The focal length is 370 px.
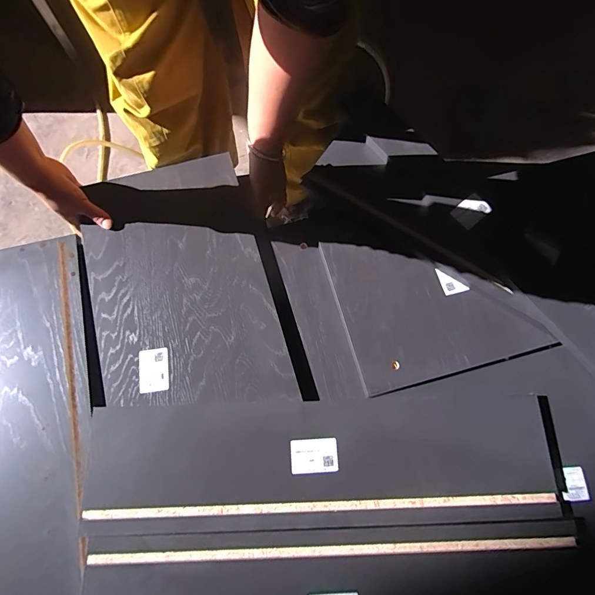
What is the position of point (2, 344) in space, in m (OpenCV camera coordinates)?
(-0.426, 0.068, 0.526)

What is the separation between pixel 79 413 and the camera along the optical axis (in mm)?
503

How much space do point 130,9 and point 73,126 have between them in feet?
2.433

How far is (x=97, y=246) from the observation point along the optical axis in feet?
1.904

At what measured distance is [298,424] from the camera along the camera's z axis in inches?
19.62

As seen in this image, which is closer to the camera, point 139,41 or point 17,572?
point 17,572

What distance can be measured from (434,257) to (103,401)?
21.05 inches

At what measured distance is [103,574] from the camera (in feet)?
1.418

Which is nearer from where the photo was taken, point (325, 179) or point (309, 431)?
point (309, 431)

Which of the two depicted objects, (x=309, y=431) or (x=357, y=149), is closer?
(x=309, y=431)

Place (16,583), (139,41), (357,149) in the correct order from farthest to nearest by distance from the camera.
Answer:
(357,149)
(139,41)
(16,583)

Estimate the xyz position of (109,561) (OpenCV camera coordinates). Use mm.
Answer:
(-225, 315, 436)

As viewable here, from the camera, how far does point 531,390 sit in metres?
0.512

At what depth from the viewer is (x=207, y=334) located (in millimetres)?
545

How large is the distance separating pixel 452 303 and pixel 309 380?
25.3 cm

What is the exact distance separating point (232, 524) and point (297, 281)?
0.348 metres

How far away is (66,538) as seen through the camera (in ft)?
1.484

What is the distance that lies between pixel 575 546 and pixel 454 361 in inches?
10.13

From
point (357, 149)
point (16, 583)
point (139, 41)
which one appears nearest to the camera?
point (16, 583)

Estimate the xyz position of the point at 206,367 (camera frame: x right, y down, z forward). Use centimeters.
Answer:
(-13.2, 10.1, 52.9)

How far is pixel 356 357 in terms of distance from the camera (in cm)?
54.3

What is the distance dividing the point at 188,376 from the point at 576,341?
55.3 centimetres

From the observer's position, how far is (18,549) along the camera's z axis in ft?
1.455
